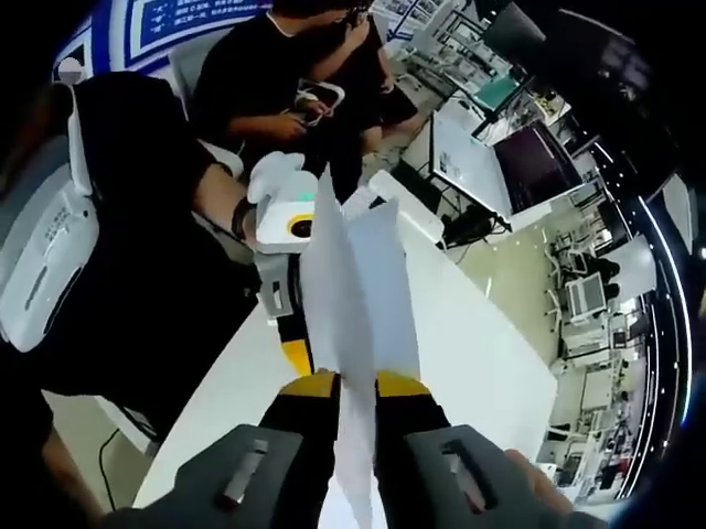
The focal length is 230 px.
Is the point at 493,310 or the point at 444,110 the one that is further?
the point at 444,110

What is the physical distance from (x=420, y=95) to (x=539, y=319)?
3539 millimetres

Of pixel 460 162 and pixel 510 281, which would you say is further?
pixel 510 281

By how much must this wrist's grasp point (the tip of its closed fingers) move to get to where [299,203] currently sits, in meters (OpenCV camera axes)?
(-0.050, -0.101, 0.031)

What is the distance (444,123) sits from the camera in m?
0.567

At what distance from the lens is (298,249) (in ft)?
0.657

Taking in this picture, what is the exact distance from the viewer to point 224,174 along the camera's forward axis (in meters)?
0.324

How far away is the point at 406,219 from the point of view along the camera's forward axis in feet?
1.764

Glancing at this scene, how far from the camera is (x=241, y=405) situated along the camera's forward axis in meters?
0.282

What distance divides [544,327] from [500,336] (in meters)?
2.562

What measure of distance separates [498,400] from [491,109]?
1379mm

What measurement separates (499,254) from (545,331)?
1301 millimetres

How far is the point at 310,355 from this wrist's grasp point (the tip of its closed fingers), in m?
0.071

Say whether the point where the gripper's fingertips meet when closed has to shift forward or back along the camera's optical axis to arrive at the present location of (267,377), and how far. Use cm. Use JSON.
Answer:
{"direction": "forward", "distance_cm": 18.8}

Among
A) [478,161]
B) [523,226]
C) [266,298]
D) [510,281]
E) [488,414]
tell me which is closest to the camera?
[266,298]

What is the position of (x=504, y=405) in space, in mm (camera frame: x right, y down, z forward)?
(443, 403, 483)

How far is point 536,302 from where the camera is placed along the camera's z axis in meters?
2.154

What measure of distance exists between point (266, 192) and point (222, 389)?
303 millimetres

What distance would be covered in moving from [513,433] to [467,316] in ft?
1.580

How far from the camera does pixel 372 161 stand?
1.610m

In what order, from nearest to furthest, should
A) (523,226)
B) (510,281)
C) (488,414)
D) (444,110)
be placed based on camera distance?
(488,414) < (444,110) < (523,226) < (510,281)

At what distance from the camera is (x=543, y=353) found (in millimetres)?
1969

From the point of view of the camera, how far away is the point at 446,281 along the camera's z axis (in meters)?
0.525

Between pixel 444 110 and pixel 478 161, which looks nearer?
pixel 478 161

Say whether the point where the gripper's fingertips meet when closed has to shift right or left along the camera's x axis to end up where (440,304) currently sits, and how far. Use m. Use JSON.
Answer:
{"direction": "right", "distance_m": 0.186}

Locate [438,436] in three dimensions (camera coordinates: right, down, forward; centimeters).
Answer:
(2.7, 5.5, 5.6)

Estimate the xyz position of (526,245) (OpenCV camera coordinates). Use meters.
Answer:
(2.333, -0.302, 2.483)
